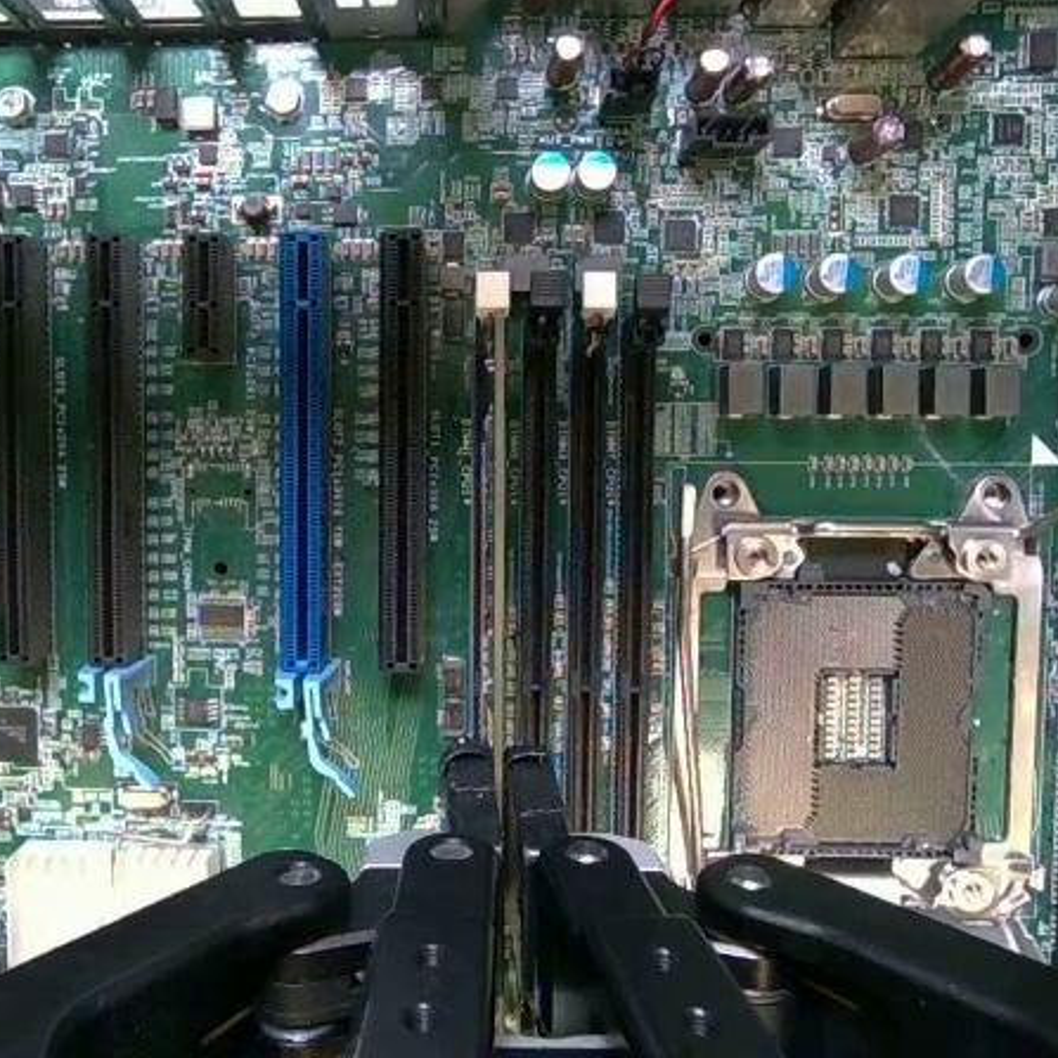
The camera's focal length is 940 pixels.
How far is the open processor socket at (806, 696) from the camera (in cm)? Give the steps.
Actual span ≈ 7.7 cm
Endpoints: (675, 695), (1040, 698)
Apparent span = √((1040 - 675)² + (698 - 695)²) = 365 px
Depth = focal length · actual span / apparent span = 940 · 7.7 / 365 = 19.8 cm
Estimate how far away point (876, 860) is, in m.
0.20
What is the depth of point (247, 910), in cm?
9.4
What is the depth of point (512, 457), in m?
0.20
